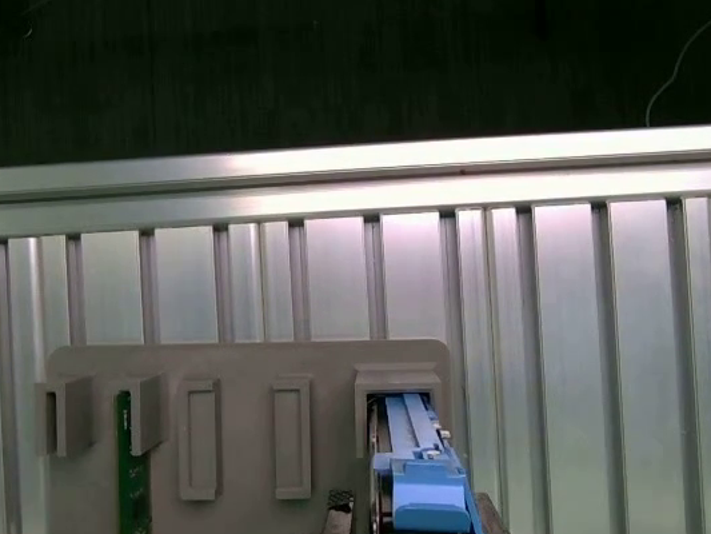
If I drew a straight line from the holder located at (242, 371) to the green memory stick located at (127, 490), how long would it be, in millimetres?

76 mm

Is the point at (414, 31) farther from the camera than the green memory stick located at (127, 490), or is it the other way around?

the point at (414, 31)

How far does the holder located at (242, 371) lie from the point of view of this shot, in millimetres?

266 mm

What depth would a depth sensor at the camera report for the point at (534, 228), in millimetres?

274 mm

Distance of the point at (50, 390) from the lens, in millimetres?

250 mm

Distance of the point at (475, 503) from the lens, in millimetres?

130 mm

